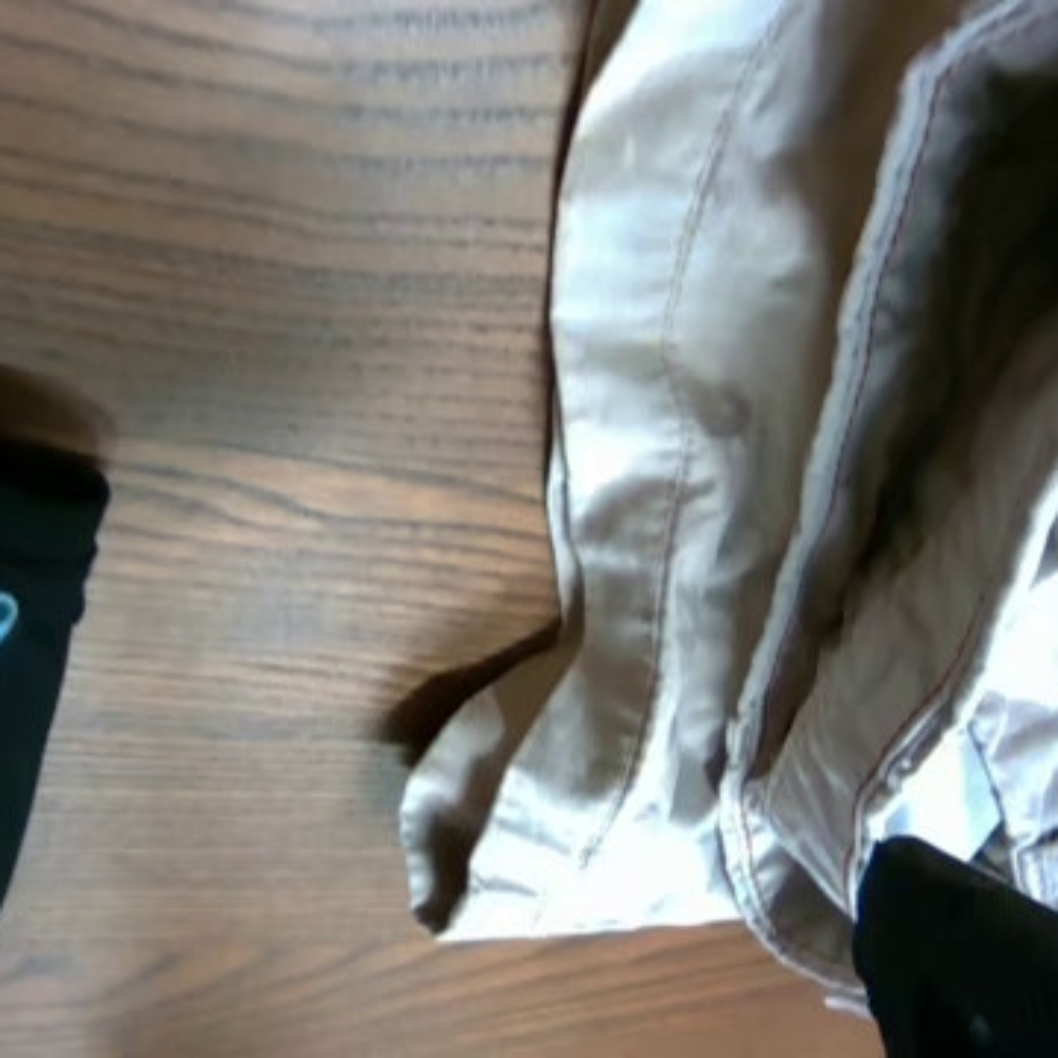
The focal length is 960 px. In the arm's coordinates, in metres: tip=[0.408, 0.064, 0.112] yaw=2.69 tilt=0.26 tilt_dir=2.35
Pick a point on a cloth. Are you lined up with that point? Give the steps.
Cloth: pixel (950, 339)
Where the gripper would land: (262, 400)
Offset right in the image ≈ 0.140 m
Offset up in the image ≈ 0.011 m
Image right, in the arm's axes = (cos(yaw), sin(yaw)) = (cos(2.69), sin(2.69)) = (-0.900, 0.436)
Image up, in the arm's axes = (-sin(yaw), cos(yaw)) = (-0.436, -0.900)
Move = offset right · image right + offset up · image up = 0.140 · (-0.900, 0.436) + 0.011 · (-0.436, -0.900) = (-0.131, 0.051) m
Goal = tip + move = (0.408, 0.064) + (-0.131, 0.051) = (0.277, 0.115) m
Distance to move = √((-0.131)² + 0.051²) = 0.141 m
Lined up (within 0.02 m)? 0.141 ≥ 0.02, so no
